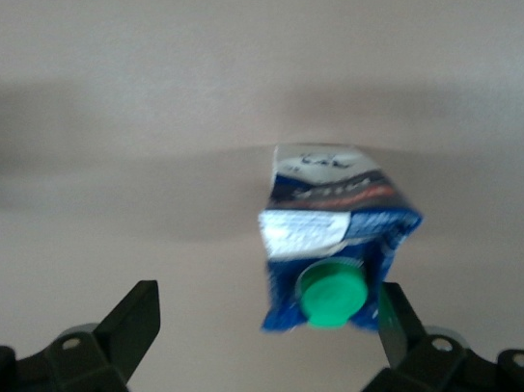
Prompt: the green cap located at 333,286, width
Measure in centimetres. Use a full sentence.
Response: The width of the green cap located at 333,286 is 3.0 cm.

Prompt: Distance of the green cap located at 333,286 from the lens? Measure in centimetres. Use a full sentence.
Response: The distance between the lens and the green cap located at 333,286 is 16.1 cm.

